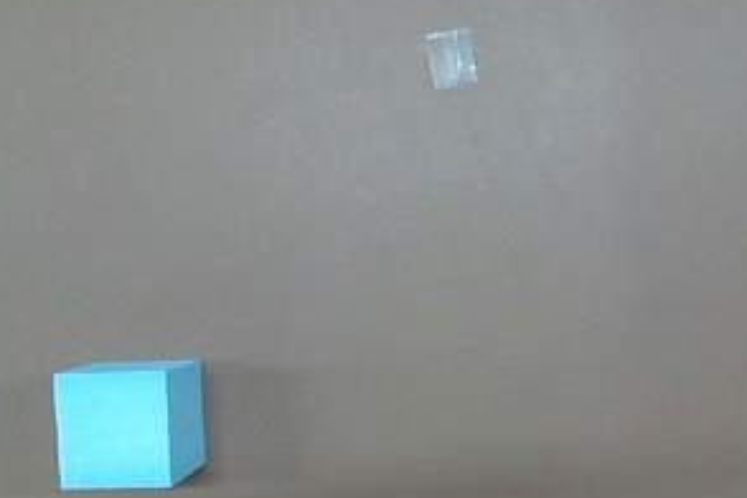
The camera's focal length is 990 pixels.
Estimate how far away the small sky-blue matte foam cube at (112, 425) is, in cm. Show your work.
Physical size: about 7.5 cm
Endpoints: (58, 429), (202, 421)
Apparent size = sqrt((202 - 58)^2 + (429 - 421)^2) = 144 px
Distance = focal length * physical size / apparent size = 990 * 7.5 / 144 = 51.6 cm
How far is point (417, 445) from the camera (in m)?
0.560
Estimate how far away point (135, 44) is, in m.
0.535
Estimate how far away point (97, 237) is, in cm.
55.0
